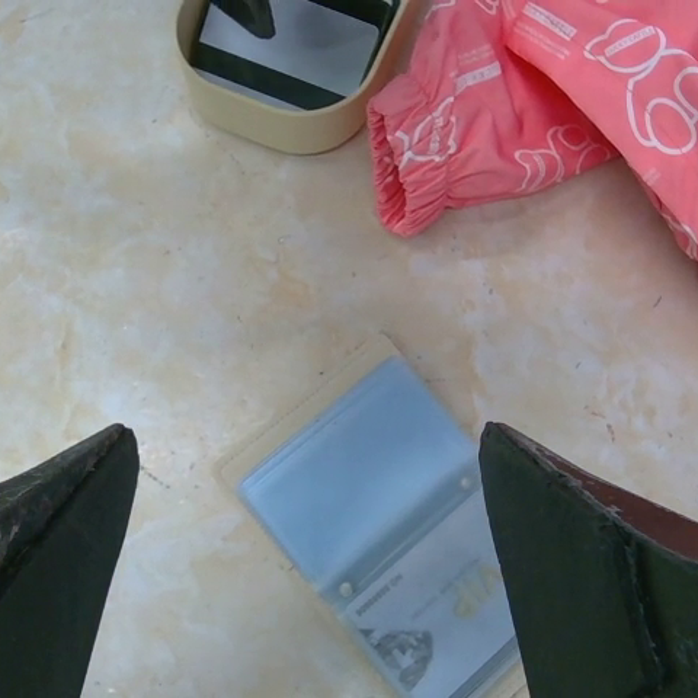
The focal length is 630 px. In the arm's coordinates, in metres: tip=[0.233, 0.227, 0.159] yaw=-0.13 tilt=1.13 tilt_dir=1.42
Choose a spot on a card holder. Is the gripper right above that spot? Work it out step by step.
Card holder: pixel (391, 495)
Going straight down, the gripper lands at: (298, 478)
Offset right in the image ≈ 0.042 m
Offset up in the image ≈ -0.008 m
Image right, in the arm's axes = (cos(yaw), sin(yaw)) = (cos(-0.13), sin(-0.13)) = (0.992, -0.130)
Image up, in the arm's axes = (-sin(yaw), cos(yaw)) = (0.130, 0.992)
Move = offset right × image right + offset up × image up = 0.042 × (0.992, -0.130) + (-0.008) × (0.130, 0.992) = (0.041, -0.013) m
New position = tip + move = (0.233, 0.227) + (0.041, -0.013) = (0.274, 0.214) m
Length of the move = √(0.041² + (-0.013)²) = 0.043 m
Lined up (within 0.02 m)? 0.043 ≥ 0.02, so no
